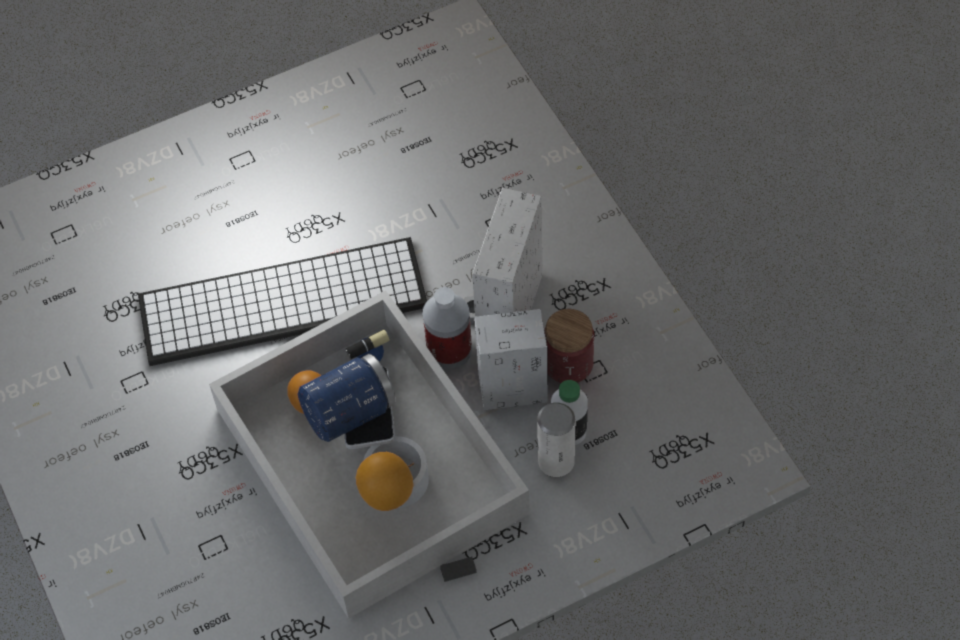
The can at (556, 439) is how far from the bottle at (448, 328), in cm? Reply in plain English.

25 cm

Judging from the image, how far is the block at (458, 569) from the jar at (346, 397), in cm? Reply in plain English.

My estimate is 29 cm.

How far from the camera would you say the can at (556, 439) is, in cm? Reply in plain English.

The camera is 260 cm from the can at (556, 439).

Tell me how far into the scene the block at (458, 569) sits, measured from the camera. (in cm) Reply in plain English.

Somewhere near 262 cm.

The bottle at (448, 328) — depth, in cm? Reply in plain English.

I'd estimate 272 cm.

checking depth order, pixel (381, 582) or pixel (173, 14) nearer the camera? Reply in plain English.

It looks like pixel (381, 582) is nearer.

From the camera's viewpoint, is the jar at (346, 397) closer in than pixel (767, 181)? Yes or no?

yes

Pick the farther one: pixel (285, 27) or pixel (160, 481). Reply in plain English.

That would be pixel (285, 27).

